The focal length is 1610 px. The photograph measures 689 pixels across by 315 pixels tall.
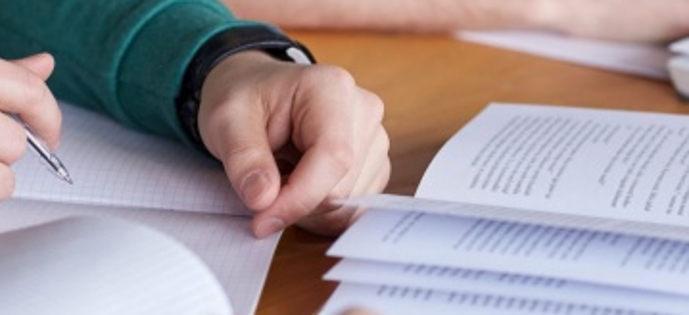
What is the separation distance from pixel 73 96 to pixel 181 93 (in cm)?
15

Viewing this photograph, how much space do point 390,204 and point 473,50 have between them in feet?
1.48

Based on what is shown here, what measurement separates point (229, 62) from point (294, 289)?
214mm

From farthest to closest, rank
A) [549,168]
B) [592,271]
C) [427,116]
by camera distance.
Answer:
[427,116] > [549,168] > [592,271]

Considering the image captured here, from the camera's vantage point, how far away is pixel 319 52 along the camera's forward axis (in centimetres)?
133

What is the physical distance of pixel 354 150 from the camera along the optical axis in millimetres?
982

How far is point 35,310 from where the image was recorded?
0.71 meters

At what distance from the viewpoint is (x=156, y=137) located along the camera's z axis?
3.70ft

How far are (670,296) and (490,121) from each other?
293mm

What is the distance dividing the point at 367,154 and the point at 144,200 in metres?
0.14

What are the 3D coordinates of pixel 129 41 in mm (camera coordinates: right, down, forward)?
(-152, -82, 1136)

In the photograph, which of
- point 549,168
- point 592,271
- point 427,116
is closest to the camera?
point 592,271

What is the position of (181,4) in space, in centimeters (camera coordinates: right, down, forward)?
(-12, -11, 114)

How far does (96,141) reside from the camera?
111 cm

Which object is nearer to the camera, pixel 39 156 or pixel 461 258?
pixel 461 258

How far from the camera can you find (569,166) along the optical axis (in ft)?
3.26

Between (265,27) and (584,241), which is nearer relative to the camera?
(584,241)

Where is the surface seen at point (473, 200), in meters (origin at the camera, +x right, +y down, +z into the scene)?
(0.08, 0.03, 0.95)

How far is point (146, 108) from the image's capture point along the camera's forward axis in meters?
1.10

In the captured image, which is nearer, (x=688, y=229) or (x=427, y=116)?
(x=688, y=229)

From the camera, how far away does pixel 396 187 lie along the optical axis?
3.46ft

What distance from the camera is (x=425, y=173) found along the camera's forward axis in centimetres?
99

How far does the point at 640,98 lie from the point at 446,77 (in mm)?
150
